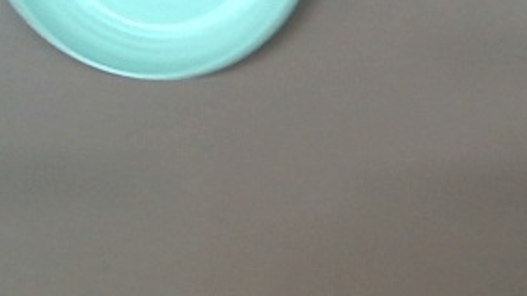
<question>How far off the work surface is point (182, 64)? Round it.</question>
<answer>It's 2 centimeters up.</answer>
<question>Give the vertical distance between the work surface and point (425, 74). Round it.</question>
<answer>Its height is 0 centimeters.</answer>
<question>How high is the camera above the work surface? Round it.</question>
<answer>It's 47 centimeters up.</answer>
